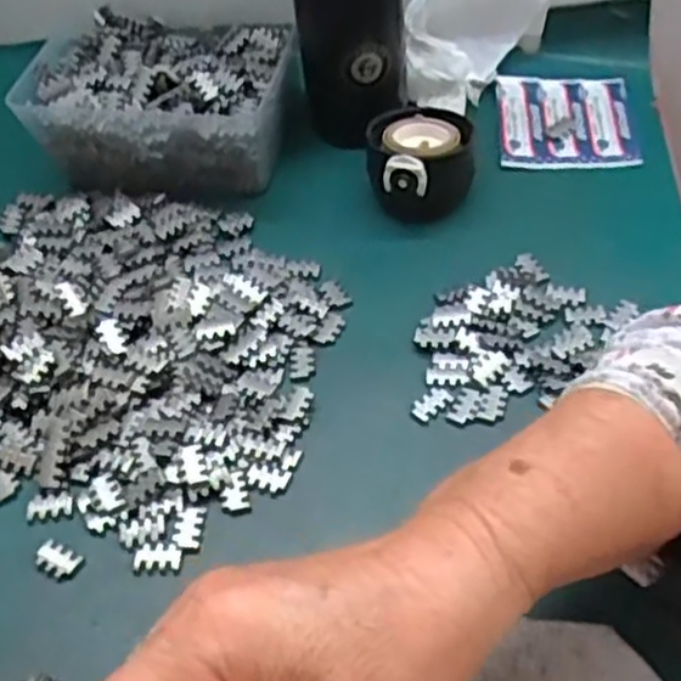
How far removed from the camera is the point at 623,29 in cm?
56.3

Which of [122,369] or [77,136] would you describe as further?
[77,136]

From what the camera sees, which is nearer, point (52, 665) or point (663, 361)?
point (663, 361)

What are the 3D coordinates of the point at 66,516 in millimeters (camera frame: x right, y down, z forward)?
(-121, 78, 399)

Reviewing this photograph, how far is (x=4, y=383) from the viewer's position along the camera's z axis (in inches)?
17.05

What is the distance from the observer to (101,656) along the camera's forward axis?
0.36 metres

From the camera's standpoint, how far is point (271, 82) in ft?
1.67

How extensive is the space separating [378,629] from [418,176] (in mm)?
292

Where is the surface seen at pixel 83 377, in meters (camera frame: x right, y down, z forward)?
(-0.124, 0.018, 0.432)

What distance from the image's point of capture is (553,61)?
0.57 m

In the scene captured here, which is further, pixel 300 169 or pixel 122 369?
pixel 300 169

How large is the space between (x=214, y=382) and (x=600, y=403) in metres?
0.21

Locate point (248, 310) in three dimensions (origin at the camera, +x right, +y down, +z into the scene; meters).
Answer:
(-0.047, -0.016, 0.459)

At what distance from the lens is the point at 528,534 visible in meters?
0.25

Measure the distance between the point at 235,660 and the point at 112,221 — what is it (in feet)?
1.12

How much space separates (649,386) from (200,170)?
331 mm

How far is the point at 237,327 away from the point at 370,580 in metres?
0.23

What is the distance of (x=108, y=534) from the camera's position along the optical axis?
0.39m

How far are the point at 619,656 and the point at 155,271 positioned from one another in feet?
1.00

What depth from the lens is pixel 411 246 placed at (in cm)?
49.2

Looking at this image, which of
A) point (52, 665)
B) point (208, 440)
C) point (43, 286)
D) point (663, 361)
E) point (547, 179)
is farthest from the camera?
point (547, 179)

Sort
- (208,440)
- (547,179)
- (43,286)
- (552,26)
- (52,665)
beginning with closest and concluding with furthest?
(52,665) → (208,440) → (43,286) → (547,179) → (552,26)

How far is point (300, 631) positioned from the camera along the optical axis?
9.04 inches
